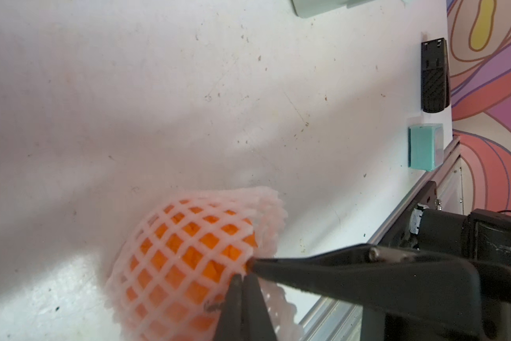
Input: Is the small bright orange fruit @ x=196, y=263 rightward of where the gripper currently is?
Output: no
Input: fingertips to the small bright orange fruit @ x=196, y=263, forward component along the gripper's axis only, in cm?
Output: around 1 cm
